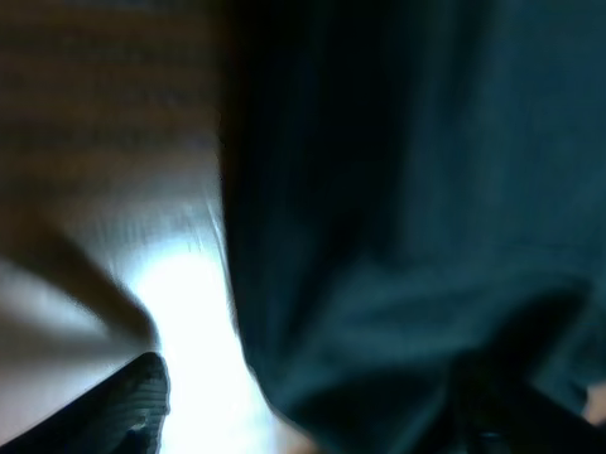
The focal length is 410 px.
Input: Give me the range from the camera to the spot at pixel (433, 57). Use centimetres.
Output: approximately 9.1 cm
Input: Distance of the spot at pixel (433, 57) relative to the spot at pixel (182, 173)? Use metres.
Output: approximately 0.060 m
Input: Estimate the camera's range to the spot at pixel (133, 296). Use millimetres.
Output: approximately 89 mm
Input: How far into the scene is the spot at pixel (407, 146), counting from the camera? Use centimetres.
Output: approximately 9.9 cm
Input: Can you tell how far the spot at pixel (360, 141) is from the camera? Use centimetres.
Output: approximately 9.4 cm
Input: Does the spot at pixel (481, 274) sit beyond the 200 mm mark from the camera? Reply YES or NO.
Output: NO
